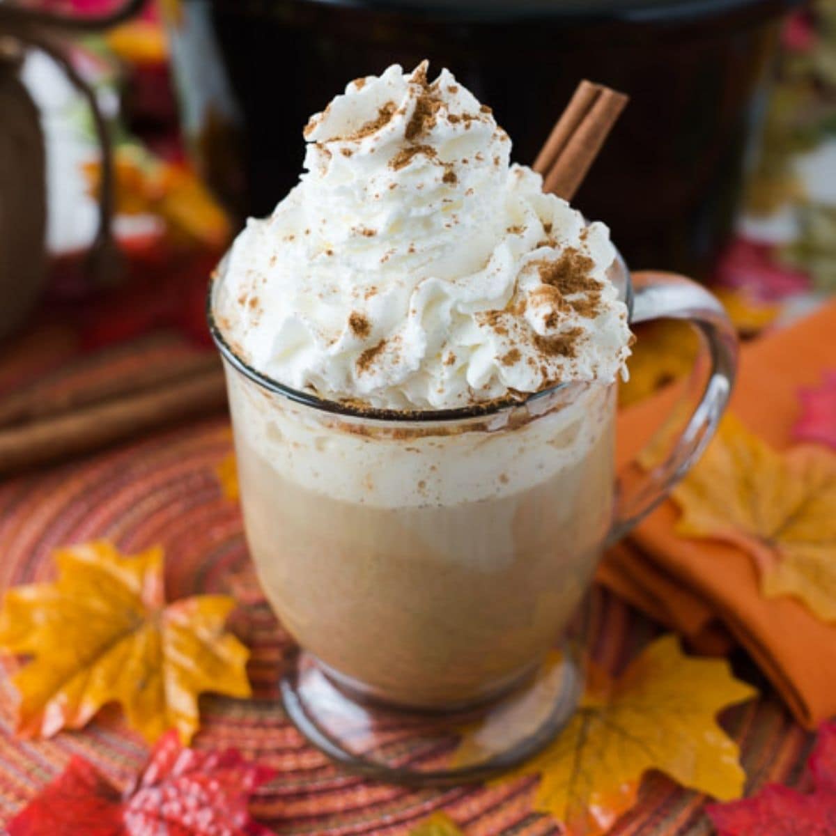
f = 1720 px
Distance of the cinnamon stick at pixel (x=578, y=138) from camera < 30 inches? (yes/no)
=> Yes
When you look at this picture and think about how far things are from the camera, which would you say is nearer, the glass mug or the clear glass mug base?
=> The glass mug
Give me the depth of the whipped cream swirl. Report lengths in inches.
=> About 13.9 inches
From where the camera sits, does the point at (x=239, y=706) lie nearer than the point at (x=110, y=476)? (yes/no)
=> Yes
What is the depth value of the point at (x=222, y=692)? Report lengths in inches.
=> About 16.9 inches
